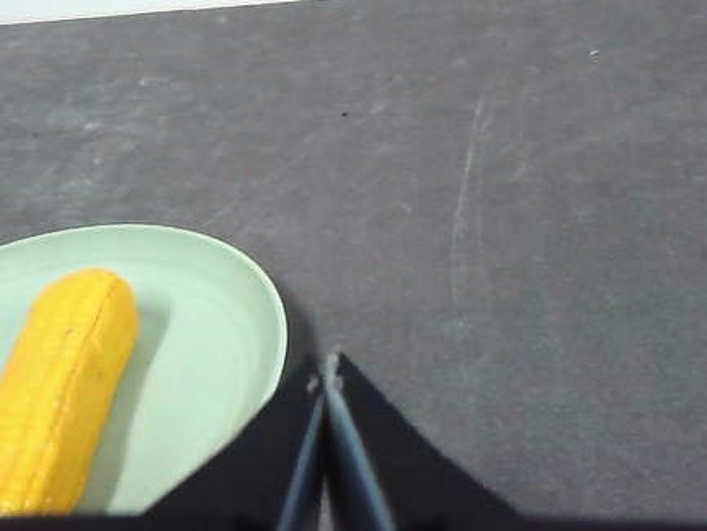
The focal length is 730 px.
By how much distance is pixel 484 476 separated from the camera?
0.261 m

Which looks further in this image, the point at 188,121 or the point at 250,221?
the point at 188,121

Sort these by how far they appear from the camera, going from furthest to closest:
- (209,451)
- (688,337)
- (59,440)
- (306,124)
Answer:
1. (306,124)
2. (688,337)
3. (209,451)
4. (59,440)

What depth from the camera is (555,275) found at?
34.8 centimetres

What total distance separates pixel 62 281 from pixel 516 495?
0.650ft

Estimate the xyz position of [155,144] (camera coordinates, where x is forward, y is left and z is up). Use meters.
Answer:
(0.500, 0.136, 0.083)

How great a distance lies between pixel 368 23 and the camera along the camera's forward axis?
0.672m

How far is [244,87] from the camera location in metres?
0.569

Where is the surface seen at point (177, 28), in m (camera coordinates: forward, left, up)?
(0.710, 0.174, 0.233)

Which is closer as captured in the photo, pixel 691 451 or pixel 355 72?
pixel 691 451

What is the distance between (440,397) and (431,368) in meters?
0.016

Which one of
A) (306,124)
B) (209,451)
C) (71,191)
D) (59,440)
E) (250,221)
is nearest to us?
(59,440)

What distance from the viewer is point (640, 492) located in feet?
0.827

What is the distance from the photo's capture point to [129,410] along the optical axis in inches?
11.58

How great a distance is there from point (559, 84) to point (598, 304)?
24.5cm

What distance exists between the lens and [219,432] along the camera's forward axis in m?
0.281

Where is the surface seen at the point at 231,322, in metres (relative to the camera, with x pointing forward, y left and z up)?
(0.326, 0.054, -0.025)

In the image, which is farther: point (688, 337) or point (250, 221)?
point (250, 221)

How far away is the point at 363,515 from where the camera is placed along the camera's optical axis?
3.65 inches

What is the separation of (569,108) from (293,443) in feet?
1.438

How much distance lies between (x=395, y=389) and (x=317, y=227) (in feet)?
0.419

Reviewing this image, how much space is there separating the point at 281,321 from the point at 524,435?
101 millimetres

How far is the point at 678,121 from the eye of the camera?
46.0 cm
